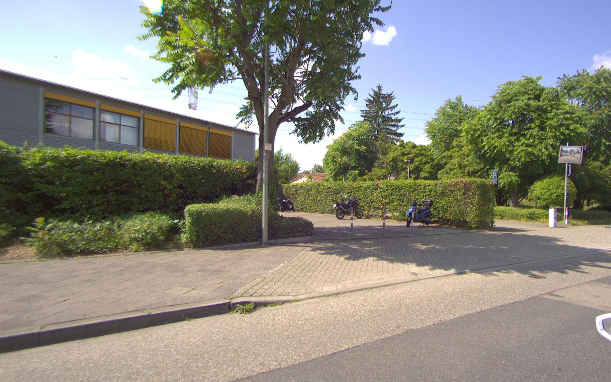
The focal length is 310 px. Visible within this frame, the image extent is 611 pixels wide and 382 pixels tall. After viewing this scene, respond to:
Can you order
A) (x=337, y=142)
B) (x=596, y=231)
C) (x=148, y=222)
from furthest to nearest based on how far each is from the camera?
(x=337, y=142), (x=596, y=231), (x=148, y=222)

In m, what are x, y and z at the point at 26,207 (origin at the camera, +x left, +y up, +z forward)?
(6.98, -0.33, 7.79)

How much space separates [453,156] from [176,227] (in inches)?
859

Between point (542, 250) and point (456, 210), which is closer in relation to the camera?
point (542, 250)

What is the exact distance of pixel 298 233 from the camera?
9.30 m

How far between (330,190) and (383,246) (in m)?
14.2

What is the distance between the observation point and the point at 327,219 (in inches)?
648

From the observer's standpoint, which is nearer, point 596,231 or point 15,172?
point 15,172

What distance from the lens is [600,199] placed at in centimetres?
2303

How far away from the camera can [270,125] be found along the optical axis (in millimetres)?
10126

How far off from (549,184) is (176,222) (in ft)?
68.0

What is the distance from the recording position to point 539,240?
10.7m

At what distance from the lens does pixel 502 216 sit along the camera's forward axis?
20.3 meters

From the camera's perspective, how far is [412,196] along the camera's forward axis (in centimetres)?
1671

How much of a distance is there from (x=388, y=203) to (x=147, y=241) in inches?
533

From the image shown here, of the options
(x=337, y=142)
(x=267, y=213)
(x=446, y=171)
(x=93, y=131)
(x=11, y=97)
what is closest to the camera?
(x=267, y=213)

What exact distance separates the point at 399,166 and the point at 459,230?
18.6m

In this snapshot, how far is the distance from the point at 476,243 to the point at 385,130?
47.6 metres

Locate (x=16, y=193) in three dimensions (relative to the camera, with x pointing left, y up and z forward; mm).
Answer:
(6992, -8, 7508)

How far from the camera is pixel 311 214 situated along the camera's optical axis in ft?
66.1

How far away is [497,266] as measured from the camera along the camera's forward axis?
6.92m

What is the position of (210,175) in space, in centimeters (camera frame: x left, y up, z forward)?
(302, 53, 974)

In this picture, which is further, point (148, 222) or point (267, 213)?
point (267, 213)
